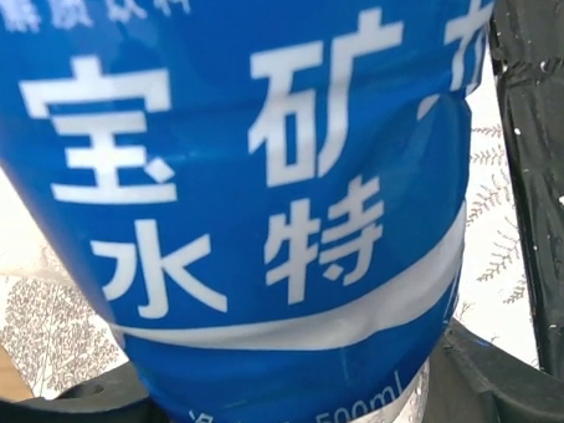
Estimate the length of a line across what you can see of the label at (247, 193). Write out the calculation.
Real span ≈ 5.5 cm
Endpoints: (19, 193), (465, 193)
Span in the image = 465 - 19 = 446 px
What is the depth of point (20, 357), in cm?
30.5
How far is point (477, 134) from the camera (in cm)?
30.7
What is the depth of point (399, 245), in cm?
6.2
